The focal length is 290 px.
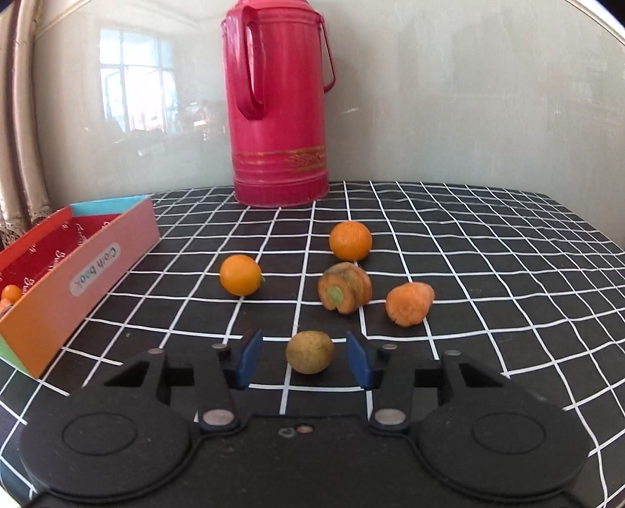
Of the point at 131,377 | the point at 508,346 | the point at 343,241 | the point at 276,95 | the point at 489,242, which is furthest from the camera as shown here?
the point at 276,95

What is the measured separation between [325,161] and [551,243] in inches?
13.72

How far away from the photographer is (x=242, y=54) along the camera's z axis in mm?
265

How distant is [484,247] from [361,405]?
0.239 meters

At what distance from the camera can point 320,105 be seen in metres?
0.366

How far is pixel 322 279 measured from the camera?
0.684 ft

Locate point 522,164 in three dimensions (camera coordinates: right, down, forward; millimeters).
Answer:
(456, -211, 457)

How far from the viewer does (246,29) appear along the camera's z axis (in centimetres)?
25.2

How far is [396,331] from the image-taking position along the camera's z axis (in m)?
0.187

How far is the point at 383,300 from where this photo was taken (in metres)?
0.216

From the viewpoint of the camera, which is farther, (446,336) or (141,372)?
(446,336)

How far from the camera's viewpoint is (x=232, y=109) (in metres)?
0.351

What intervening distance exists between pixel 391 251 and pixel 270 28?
1.010ft

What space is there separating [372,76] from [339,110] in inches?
3.50

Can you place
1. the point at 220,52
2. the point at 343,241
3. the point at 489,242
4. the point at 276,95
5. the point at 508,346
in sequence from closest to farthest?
the point at 508,346
the point at 343,241
the point at 489,242
the point at 276,95
the point at 220,52

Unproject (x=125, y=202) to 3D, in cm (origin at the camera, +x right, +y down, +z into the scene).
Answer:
(-22.5, -7.9, 30.8)

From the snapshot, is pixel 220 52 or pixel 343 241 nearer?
pixel 343 241

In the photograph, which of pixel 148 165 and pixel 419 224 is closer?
pixel 419 224

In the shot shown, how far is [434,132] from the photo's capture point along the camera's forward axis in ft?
1.494

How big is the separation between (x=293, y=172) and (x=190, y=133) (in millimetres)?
263

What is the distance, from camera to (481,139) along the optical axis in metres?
0.448

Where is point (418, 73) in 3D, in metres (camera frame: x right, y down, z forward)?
(0.201, -0.339, 0.405)

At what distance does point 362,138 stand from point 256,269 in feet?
1.211
